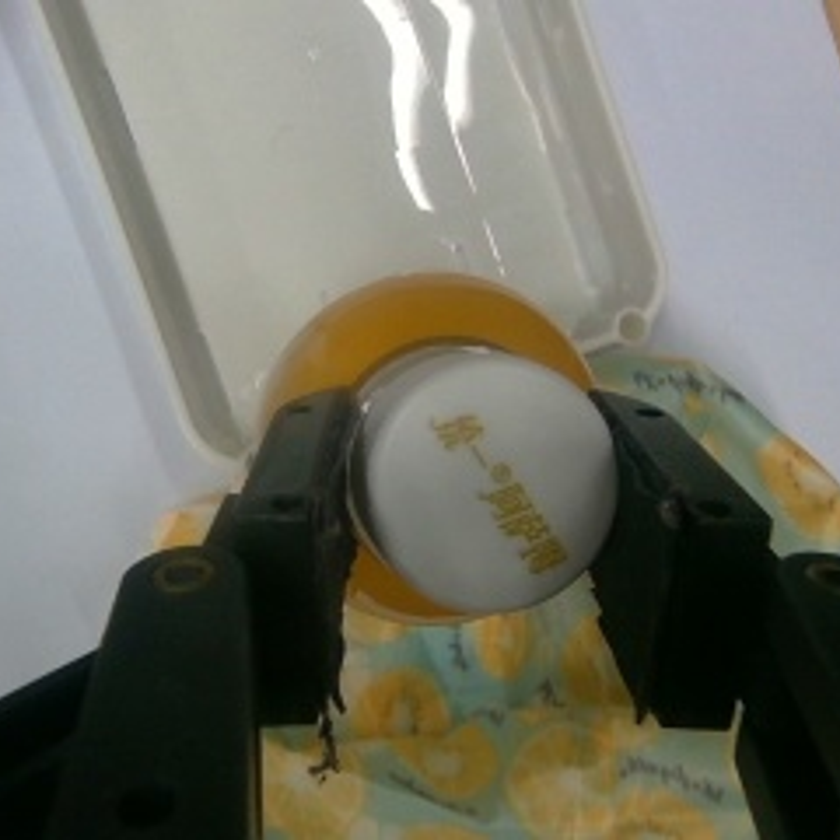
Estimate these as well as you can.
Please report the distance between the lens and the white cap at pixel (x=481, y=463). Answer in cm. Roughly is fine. 9 centimetres
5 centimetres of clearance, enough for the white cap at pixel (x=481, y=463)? yes
